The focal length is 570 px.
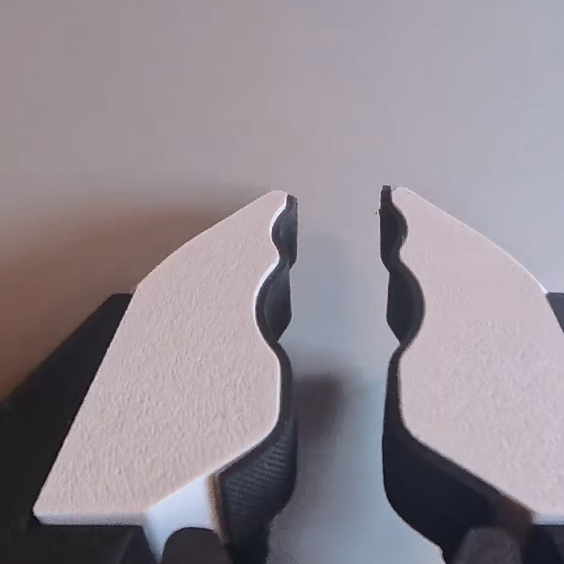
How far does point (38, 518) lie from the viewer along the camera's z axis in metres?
0.068

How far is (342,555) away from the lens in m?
0.144

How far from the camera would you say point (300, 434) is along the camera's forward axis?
150mm

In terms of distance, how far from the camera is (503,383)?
77 millimetres

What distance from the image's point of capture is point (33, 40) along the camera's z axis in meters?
0.171

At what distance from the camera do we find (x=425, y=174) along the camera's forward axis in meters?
0.169
